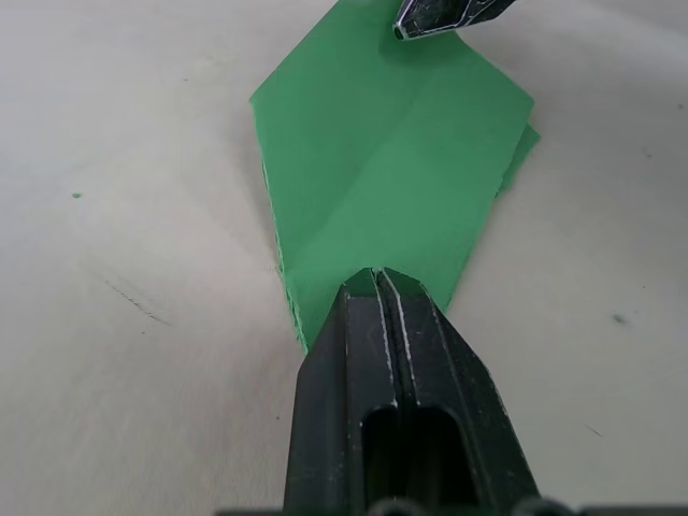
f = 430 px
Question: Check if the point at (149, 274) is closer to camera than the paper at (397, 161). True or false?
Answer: True

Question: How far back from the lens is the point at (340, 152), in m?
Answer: 0.118 m

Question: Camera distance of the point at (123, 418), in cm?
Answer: 8.2 cm

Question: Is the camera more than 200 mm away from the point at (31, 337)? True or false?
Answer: False

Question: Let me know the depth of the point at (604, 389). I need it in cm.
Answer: 9.8 cm

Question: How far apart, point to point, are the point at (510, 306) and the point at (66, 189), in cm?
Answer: 11.9 cm

